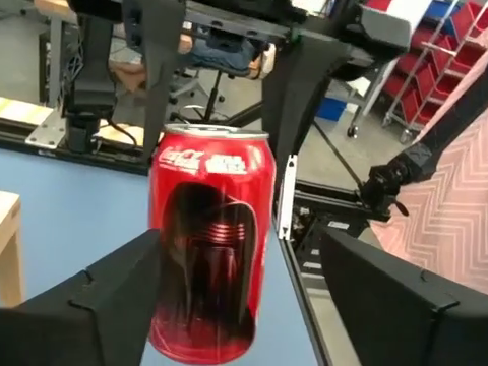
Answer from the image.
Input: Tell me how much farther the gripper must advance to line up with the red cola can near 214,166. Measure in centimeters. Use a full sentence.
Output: The fingertips would come level with the red cola can near 214,166 after a forward move of 2.7 centimeters.
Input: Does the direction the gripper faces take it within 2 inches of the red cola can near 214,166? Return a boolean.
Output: True
